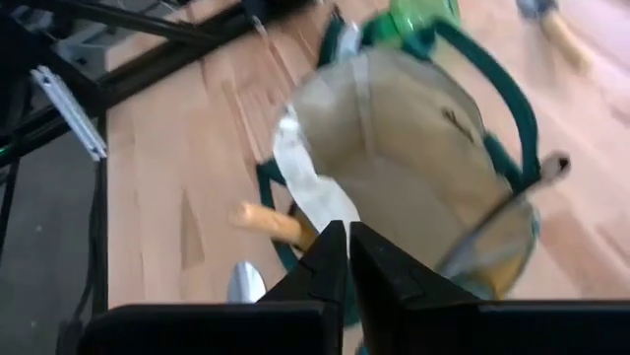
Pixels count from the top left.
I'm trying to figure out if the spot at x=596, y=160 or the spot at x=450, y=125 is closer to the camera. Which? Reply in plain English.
In this photo, of the spot at x=596, y=160 and the spot at x=450, y=125, the one closer to the camera is the spot at x=450, y=125.

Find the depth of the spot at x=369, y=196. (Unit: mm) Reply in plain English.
Seen from the camera, the spot at x=369, y=196 lies at a depth of 342 mm.

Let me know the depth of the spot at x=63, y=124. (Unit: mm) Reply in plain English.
Relative to the camera, the spot at x=63, y=124 sits at a depth of 553 mm.

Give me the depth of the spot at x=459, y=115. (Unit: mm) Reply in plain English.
The spot at x=459, y=115 lies at roughly 223 mm from the camera.

